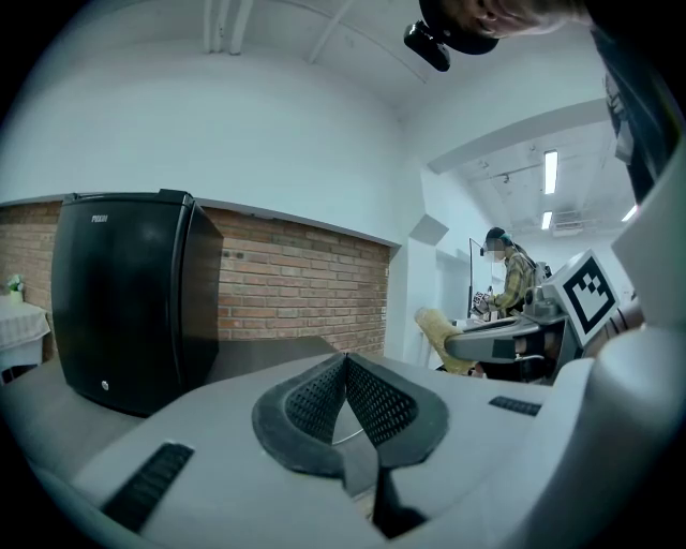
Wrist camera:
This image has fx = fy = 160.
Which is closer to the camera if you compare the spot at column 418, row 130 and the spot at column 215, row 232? The spot at column 215, row 232 is closest.
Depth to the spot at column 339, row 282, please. The spot at column 339, row 282 sits about 106.6 cm away.
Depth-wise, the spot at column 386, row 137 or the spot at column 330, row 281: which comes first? It's the spot at column 330, row 281.
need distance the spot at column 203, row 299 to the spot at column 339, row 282 It's about 78.8 cm.
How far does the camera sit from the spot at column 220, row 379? Roughly 37.8 cm from the viewpoint.
